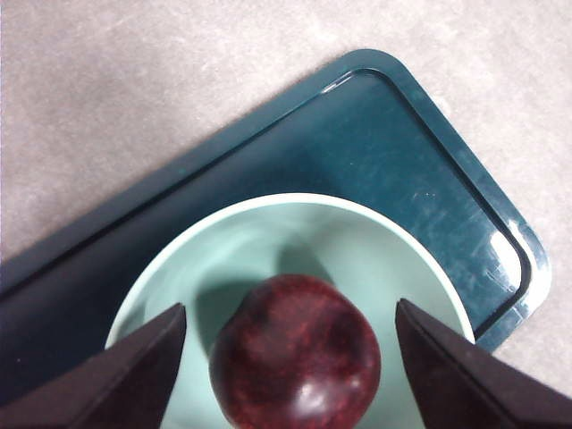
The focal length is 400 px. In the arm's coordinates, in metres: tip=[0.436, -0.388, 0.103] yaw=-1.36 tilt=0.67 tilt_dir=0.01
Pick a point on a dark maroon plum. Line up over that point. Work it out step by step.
Dark maroon plum: at (295, 353)
Spot straight below the gripper: (291, 314)
Gap right in the picture ~ 0.001 m
Gap up in the picture ~ -0.011 m
Picture right, in the arm's axes = (cos(yaw), sin(yaw)) = (cos(-1.36), sin(-1.36)) = (0.209, -0.978)
Picture up, in the arm's axes = (-sin(yaw), cos(yaw)) = (0.978, 0.209)
Move = gap right * picture right + gap up * picture up = 0.001 * (0.209, -0.978) + (-0.011) * (0.978, 0.209) = (-0.011, -0.003) m
Target = tip + move = (0.436, -0.388) + (-0.011, -0.003) = (0.425, -0.391) m
Distance to move = sqrt((-0.011)**2 + (-0.003)**2) = 0.011 m
Lined up before the move (within 0.02 m)? 0.011 < 0.02, so yes
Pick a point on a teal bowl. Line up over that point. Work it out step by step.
Teal bowl: at (380, 259)
Spot straight below the gripper: (291, 314)
Gap right in the picture ~ 0.039 m
Gap up in the picture ~ 0.022 m
Picture right, in the arm's axes = (cos(yaw), sin(yaw)) = (cos(-1.36), sin(-1.36)) = (0.209, -0.978)
Picture up, in the arm's axes = (-sin(yaw), cos(yaw)) = (0.978, 0.209)
Move = gap right * picture right + gap up * picture up = 0.039 * (0.209, -0.978) + 0.022 * (0.978, 0.209) = (0.030, -0.034) m
Target = tip + move = (0.436, -0.388) + (0.030, -0.034) = (0.466, -0.422) m
Distance to move = sqrt(0.030**2 + (-0.034)**2) = 0.045 m
Lined up before the move (within 0.02 m)? 0.045 >= 0.02, so no
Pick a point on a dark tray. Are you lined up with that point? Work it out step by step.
Dark tray: at (402, 161)
Spot straight below the gripper: (291, 314)
Gap right in the picture ~ 0.068 m
Gap up in the picture ~ 0.082 m
Picture right, in the arm's axes = (cos(yaw), sin(yaw)) = (cos(-1.36), sin(-1.36)) = (0.209, -0.978)
Picture up, in the arm's axes = (-sin(yaw), cos(yaw)) = (0.978, 0.209)
Move = gap right * picture right + gap up * picture up = 0.068 * (0.209, -0.978) + 0.082 * (0.978, 0.209) = (0.094, -0.049) m
Target = tip + move = (0.436, -0.388) + (0.094, -0.049) = (0.530, -0.437) m
Distance to move = sqrt(0.094**2 + (-0.049)**2) = 0.106 m
Lined up (within 0.02 m)? 0.106 >= 0.02, so no
